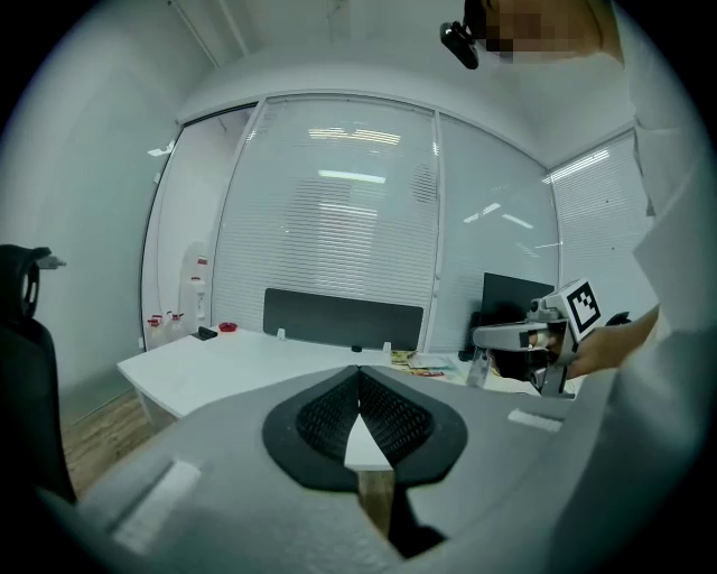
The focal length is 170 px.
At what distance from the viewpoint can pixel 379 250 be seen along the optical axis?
851 mm

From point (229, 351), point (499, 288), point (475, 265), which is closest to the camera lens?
point (229, 351)

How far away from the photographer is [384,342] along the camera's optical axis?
829 mm

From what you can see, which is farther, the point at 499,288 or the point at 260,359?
the point at 499,288

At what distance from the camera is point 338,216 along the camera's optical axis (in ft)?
2.755

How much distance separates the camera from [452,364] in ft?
2.260

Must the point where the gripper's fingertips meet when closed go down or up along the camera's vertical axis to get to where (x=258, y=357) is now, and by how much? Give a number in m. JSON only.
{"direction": "down", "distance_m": 0.238}

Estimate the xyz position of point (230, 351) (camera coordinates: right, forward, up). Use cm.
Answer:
(-52.8, 57.4, -27.7)

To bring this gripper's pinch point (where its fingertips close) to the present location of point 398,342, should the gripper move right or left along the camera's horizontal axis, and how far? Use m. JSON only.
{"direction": "right", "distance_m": 0.198}

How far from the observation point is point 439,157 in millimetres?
856

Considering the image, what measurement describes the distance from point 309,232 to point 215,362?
711 mm

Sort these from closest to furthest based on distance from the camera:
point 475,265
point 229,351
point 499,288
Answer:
point 229,351, point 499,288, point 475,265

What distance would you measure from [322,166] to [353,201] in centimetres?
28.8

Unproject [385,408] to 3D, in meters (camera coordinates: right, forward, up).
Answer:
(0.013, 0.070, -0.060)

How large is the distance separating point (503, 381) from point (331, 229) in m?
1.081

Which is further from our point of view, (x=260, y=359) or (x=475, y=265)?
(x=475, y=265)

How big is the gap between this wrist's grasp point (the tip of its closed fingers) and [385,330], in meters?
0.749

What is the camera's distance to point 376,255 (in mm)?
851

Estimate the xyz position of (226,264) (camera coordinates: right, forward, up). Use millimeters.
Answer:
(-746, 816, 116)

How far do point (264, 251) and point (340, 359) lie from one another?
664mm

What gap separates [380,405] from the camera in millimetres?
74

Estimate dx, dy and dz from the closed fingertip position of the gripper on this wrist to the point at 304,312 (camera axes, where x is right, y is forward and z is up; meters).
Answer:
(-0.275, 0.695, -0.084)

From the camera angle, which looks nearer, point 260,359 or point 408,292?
point 260,359

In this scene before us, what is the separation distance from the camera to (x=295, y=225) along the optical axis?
2.726ft

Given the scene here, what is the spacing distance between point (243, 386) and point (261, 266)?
606 millimetres

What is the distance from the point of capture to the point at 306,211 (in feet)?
2.731

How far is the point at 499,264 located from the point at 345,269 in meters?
0.953
